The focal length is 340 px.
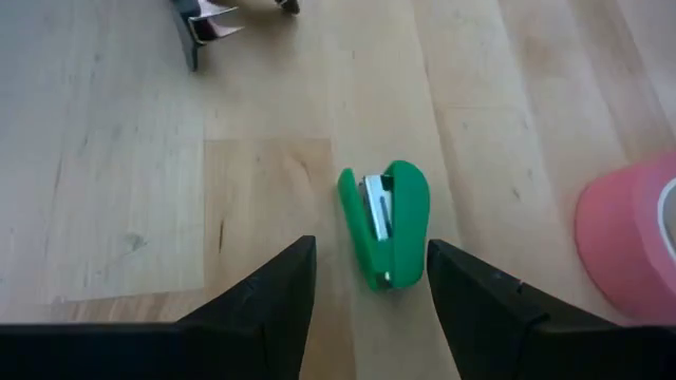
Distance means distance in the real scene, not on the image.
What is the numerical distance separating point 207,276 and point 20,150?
0.228 feet

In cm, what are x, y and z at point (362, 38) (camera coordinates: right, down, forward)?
(0.9, -6.5, 14.3)

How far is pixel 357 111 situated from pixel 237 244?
66mm

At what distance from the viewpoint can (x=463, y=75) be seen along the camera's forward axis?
0.148 metres

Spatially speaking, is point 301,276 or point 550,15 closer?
point 301,276

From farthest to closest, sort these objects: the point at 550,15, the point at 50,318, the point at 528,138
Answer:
the point at 550,15 → the point at 528,138 → the point at 50,318

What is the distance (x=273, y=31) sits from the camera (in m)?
0.135

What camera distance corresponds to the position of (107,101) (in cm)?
11.4

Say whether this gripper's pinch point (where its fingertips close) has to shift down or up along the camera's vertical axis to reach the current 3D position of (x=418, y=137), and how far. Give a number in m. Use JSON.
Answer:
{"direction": "up", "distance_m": 0.041}

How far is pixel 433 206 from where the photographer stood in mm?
128

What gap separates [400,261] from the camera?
0.338 feet

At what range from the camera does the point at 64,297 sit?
0.316 feet

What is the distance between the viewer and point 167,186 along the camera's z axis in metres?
0.110

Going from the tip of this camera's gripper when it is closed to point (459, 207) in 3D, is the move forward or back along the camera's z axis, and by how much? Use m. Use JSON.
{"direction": "forward", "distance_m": 0.020}

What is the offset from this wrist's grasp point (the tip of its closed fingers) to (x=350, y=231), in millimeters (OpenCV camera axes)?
(-7, -6, 8)

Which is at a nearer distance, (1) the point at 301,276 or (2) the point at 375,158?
(1) the point at 301,276

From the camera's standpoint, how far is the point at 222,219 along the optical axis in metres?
0.111

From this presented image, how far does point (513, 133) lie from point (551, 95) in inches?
1.27

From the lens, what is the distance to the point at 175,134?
0.116 meters

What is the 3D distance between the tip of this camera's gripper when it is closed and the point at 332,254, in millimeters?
14

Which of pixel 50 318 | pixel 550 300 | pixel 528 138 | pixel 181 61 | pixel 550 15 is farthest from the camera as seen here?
pixel 550 15

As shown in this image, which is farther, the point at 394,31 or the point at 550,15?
the point at 550,15

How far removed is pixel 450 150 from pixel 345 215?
5.3 centimetres

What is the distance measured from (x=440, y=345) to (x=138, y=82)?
5.40 inches

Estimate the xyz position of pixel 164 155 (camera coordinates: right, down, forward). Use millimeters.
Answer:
(-58, -13, 113)

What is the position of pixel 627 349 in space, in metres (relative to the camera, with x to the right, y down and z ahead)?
(0.034, 0.019, 0.040)

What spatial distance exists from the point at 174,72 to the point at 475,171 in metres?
0.119
